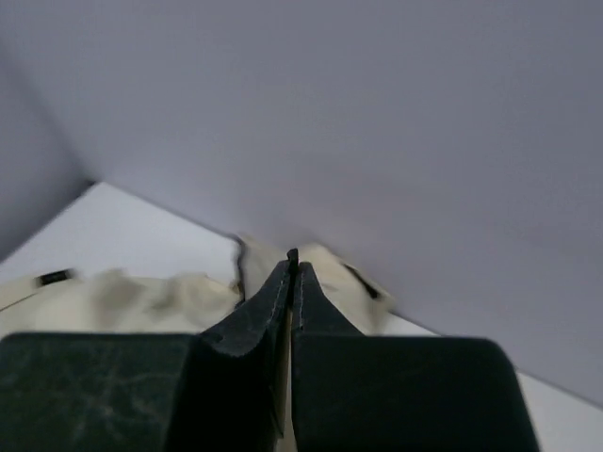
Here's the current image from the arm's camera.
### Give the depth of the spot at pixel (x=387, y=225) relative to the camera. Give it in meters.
0.312

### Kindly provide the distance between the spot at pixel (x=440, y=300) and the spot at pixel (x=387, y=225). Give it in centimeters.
9.6

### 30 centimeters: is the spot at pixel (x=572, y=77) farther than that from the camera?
No.

